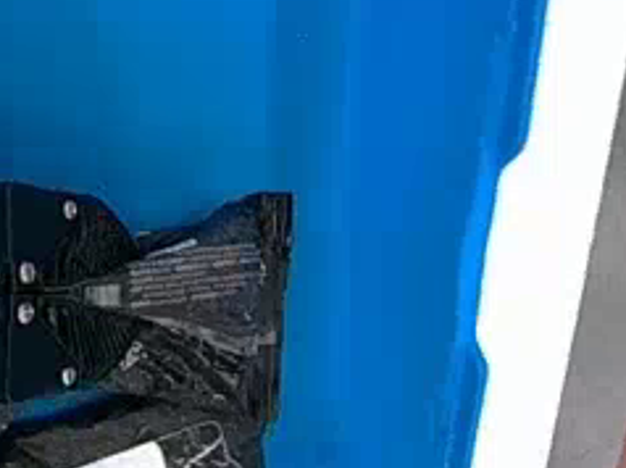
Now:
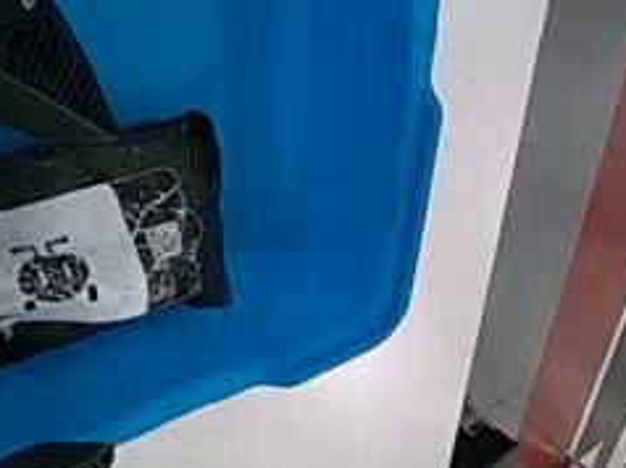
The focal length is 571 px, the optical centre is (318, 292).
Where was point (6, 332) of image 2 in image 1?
out of view
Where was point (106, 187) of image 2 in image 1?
[152, 445]
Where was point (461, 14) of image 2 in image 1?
[510, 233]
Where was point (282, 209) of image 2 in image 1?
[327, 427]
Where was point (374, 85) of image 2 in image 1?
[420, 334]
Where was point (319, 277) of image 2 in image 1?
out of view
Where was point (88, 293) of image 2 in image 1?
out of view
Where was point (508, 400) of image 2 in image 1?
out of view
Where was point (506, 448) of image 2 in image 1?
out of view
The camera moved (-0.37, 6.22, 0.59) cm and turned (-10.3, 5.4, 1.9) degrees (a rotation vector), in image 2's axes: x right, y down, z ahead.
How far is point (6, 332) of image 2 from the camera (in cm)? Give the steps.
Match in image 1: out of view, so can't triangulate
Depth ≈ 20.4 cm
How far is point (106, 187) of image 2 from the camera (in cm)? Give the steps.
Match in image 1: (152, 445)
Lens distortion: small
Corrected for the turn = (152, 445) rotated by (10.3, -5.4, -1.9) degrees = (102, 348)
Parallax in y = 348 - 187 = 161 px
Pixels from centre = 348 - 292 = 56 px
Depth = (focal length × move down - pixels from centre × move ahead) / parallax = (571 × 6.22 - 56 × 0.59) / 161 = (3551.62 - 33.04) / 161 = 3518.58 / 161 = 21.9 cm
